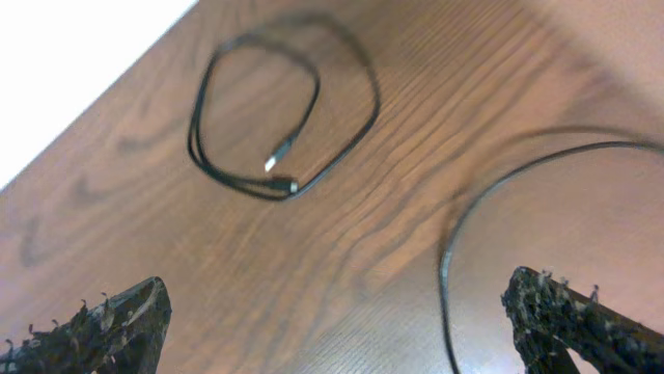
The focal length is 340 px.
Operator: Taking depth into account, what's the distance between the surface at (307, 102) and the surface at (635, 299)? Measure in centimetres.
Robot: 31.7 centimetres.
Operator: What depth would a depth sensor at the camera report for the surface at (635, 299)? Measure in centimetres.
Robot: 26.1 centimetres.
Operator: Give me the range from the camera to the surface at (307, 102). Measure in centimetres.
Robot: 32.6 centimetres.
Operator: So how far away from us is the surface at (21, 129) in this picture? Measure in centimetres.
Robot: 34.7 centimetres.
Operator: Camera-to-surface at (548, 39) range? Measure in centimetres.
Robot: 28.9 centimetres.
